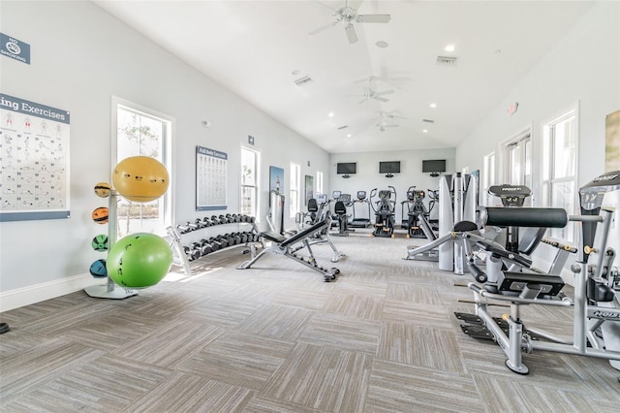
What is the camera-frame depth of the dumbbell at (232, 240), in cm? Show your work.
Edge pixels: (223, 238), (241, 238)
Physical size parallel to the image plane ≈ 34.6 cm
Apparent size = 241 − 223 = 18 px
Focal length ≈ 280 px
Depth = focal length × physical size ÷ apparent size = 280 × 34.6 ÷ 18 = 538.2 cm
